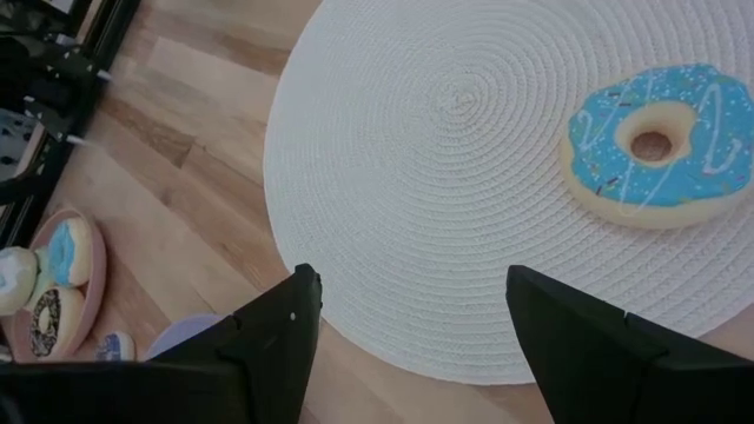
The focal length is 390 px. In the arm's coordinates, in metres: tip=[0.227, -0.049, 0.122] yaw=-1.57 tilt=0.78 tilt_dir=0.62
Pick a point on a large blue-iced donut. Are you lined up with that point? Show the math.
Large blue-iced donut: at (679, 107)
Spot straight below the gripper: (512, 295)
Gap right in the picture ~ 0.087 m
Gap up in the picture ~ 0.081 m
Picture right, in the arm's axes = (cos(yaw), sin(yaw)) = (cos(-1.57), sin(-1.57)) = (0.001, -1.000)
Picture up, in the arm's axes = (-sin(yaw), cos(yaw)) = (1.000, 0.001)
Move = gap right * picture right + gap up * picture up = 0.087 * (0.001, -1.000) + 0.081 * (1.000, 0.001) = (0.081, -0.087) m
New position = tip + move = (0.227, -0.049) + (0.081, -0.087) = (0.308, -0.136) m
Distance to move = sqrt(0.081**2 + (-0.087)**2) = 0.119 m
Lined up (within 0.02 m)? 0.119 >= 0.02, so no
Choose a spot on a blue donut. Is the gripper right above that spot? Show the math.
Blue donut: at (708, 174)
Spot straight below the gripper: (512, 295)
Gap right in the picture ~ 0.092 m
Gap up in the picture ~ 0.047 m
Picture right, in the arm's axes = (cos(yaw), sin(yaw)) = (cos(-1.57), sin(-1.57)) = (0.001, -1.000)
Picture up, in the arm's axes = (-sin(yaw), cos(yaw)) = (1.000, 0.001)
Move = gap right * picture right + gap up * picture up = 0.092 * (0.001, -1.000) + 0.047 * (1.000, 0.001) = (0.047, -0.092) m
New position = tip + move = (0.227, -0.049) + (0.047, -0.092) = (0.274, -0.141) m
Distance to move = sqrt(0.047**2 + (-0.092)**2) = 0.103 m
Lined up (within 0.02 m)? 0.103 >= 0.02, so no
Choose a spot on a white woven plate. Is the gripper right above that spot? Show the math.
White woven plate: at (432, 90)
Spot straight below the gripper: (512, 295)
Gap right in the picture ~ -0.043 m
Gap up in the picture ~ 0.146 m
Picture right, in the arm's axes = (cos(yaw), sin(yaw)) = (cos(-1.57), sin(-1.57)) = (0.001, -1.000)
Picture up, in the arm's axes = (-sin(yaw), cos(yaw)) = (1.000, 0.001)
Move = gap right * picture right + gap up * picture up = -0.043 * (0.001, -1.000) + 0.146 * (1.000, 0.001) = (0.146, 0.043) m
New position = tip + move = (0.227, -0.049) + (0.146, 0.043) = (0.373, -0.006) m
Distance to move = sqrt(0.146**2 + 0.043**2) = 0.152 m
Lined up (within 0.02 m)? 0.152 >= 0.02, so no
